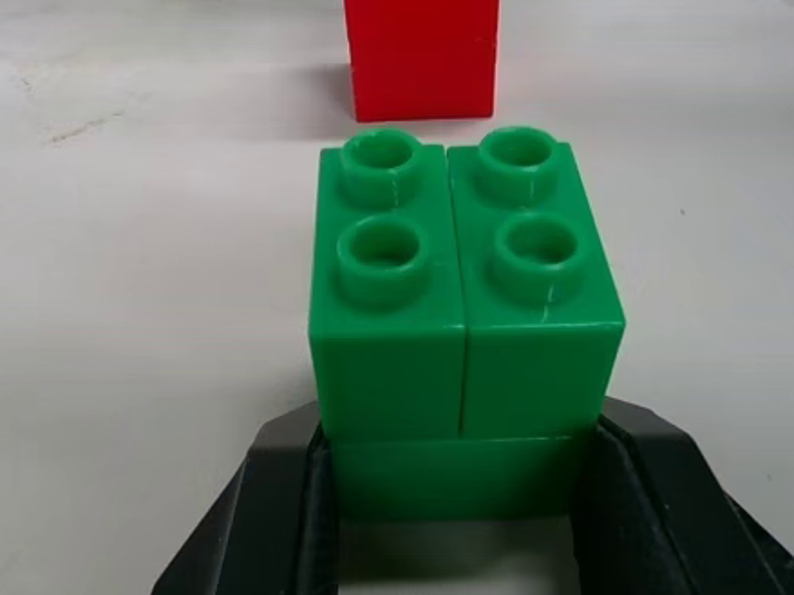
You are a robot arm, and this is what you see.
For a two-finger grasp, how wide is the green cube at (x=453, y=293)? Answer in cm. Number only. 3.3
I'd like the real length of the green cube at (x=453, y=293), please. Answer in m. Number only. 0.048
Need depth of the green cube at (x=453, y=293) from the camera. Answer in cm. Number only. 7.7
